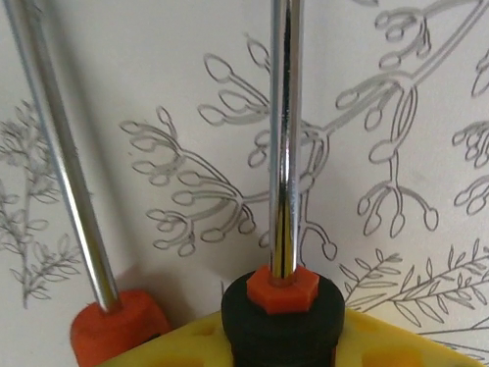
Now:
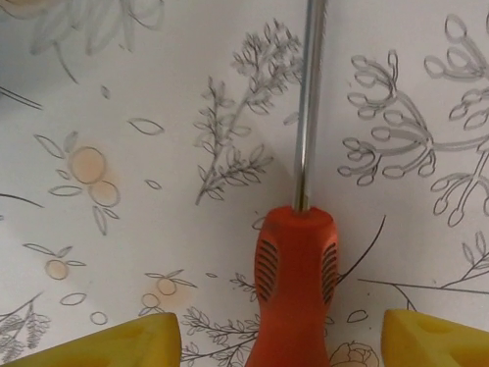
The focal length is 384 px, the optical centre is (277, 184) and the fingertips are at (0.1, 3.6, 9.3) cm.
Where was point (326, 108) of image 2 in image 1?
[115, 183]
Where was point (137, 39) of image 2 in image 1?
out of view
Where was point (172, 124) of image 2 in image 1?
out of view
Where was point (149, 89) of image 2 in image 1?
out of view
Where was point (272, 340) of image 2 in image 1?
out of view
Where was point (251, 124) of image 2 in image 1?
[45, 215]
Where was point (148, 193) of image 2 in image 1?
out of view
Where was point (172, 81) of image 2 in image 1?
out of view
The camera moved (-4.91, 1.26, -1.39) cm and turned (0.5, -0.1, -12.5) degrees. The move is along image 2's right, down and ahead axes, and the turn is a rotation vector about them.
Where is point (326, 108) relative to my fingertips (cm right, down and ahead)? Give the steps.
In image 1: (115, 183)
Lens distortion: small
Without the rotation = (115, 183) rotated by (-0.5, 0.1, 12.5) degrees = (120, 151)
Shift in x = 120 - 326 = -206 px
Pixels from centre = 120 - 277 = -157 px
Depth = (focal length * move right - pixels from centre * move ahead) / shift = (384 * (-4.91) - (-157) * (-1.39)) / (-206) = (-1885.44 - 218.23) / (-206) = -2103.67 / (-206) = 10.2 cm
Right of the camera = (x - centre x) * depth / focal length = (326 - 277) * 10.2 / 384 = 1.3 cm
Down from the camera = (y - centre y) * depth / focal length = (108 - 184) * 10.2 / 384 = -2.0 cm
Offset = (right, down, depth) - fingertips = (1.3, -2.0, 10.2) - (0.1, 3.6, 9.3) = (1.2, -5.6, 0.9) cm
Would closing now pinch that exact spot? no
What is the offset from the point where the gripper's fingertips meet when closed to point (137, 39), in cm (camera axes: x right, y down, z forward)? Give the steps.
In image 1: out of view, so can't triangulate
Depth by eye ≈ 10.3 cm
Right of the camera = (x - centre x) * depth / focal length = (137 - 277) * 10.3 / 384 = -3.8 cm
Down from the camera = (y - centre y) * depth / focal length = (39 - 184) * 10.3 / 384 = -3.9 cm
Offset = (right, down, depth) - fingertips = (-3.8, -3.9, 10.3) - (0.1, 3.6, 9.3) = (-3.9, -7.5, 1.0) cm
Would closing now pinch that exact spot? no
